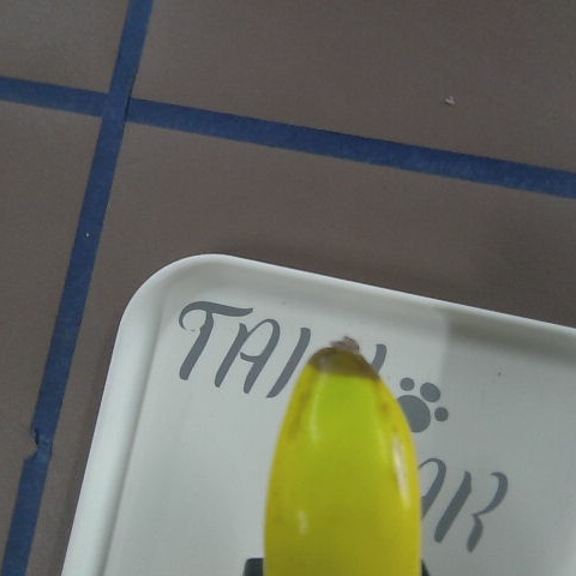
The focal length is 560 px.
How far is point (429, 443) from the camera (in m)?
0.20
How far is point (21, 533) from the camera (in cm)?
21.3
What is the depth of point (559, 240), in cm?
20.3
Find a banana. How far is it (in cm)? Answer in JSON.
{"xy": [345, 491], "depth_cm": 12.4}
